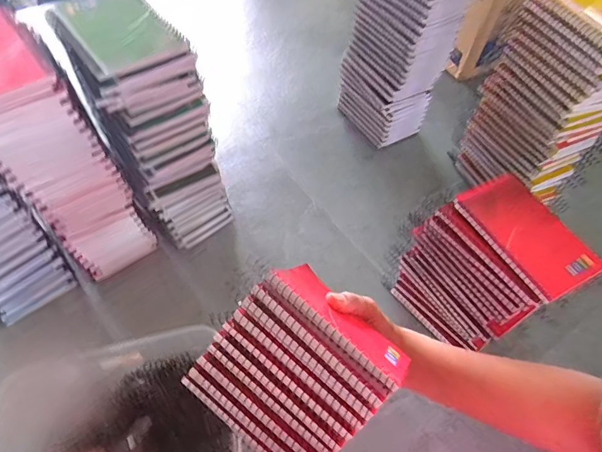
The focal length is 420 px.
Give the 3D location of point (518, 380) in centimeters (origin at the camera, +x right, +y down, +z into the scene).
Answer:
(20.2, 14.4, 37.4)

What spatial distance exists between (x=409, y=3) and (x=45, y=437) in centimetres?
64.8

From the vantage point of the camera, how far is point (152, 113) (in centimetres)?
44.2

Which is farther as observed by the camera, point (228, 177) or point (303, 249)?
point (228, 177)

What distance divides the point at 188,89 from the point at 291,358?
0.970 ft

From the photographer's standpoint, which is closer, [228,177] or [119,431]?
[119,431]

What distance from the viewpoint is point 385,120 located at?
68.2 cm

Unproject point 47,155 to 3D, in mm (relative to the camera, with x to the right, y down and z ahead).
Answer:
(-245, -67, 419)

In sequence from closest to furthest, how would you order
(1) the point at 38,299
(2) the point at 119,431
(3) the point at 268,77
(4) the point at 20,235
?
(2) the point at 119,431 < (4) the point at 20,235 < (1) the point at 38,299 < (3) the point at 268,77

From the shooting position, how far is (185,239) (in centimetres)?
60.0

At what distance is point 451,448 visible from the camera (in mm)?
461

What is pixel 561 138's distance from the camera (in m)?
0.513

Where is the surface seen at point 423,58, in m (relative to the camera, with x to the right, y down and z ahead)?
(0.182, -0.248, 0.628)

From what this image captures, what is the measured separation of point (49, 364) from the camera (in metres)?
0.451

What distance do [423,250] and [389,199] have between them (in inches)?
6.77

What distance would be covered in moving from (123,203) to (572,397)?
20.11 inches

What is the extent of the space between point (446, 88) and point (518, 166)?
1.065 ft

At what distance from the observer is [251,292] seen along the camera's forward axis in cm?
32.8

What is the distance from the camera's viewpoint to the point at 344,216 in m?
0.645

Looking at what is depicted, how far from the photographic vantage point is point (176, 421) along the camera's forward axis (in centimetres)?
45.6

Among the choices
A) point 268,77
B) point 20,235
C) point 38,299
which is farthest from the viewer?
point 268,77

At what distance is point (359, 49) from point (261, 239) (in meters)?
0.336
